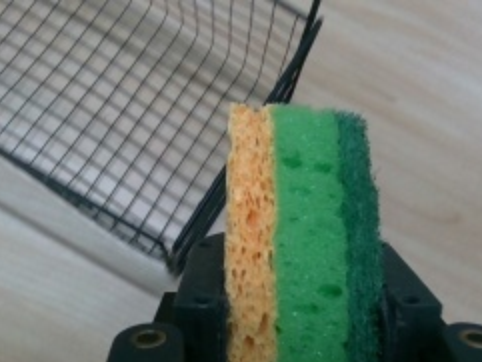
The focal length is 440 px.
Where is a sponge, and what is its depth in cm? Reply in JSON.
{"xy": [303, 245], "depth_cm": 7.6}
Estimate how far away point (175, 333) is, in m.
0.072
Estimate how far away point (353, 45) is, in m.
0.313
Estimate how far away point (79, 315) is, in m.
0.244
